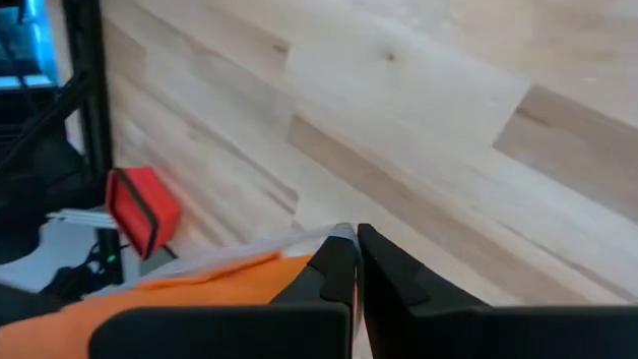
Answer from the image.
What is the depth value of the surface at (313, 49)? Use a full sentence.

Seen from the camera, the surface at (313, 49) lies at a depth of 268 millimeters.

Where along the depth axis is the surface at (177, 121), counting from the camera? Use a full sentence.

The distance between the camera and the surface at (177, 121) comes out to 428 millimeters.

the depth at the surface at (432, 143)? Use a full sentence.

Along the camera's viewing axis, the surface at (432, 143) is 234 millimeters out.

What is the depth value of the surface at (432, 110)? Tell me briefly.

The depth of the surface at (432, 110) is 227 millimeters.

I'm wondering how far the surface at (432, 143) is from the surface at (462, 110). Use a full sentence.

distance from the surface at (462, 110) to the surface at (432, 143) is roughly 31 millimeters

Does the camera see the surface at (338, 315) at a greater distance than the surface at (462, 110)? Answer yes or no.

No.

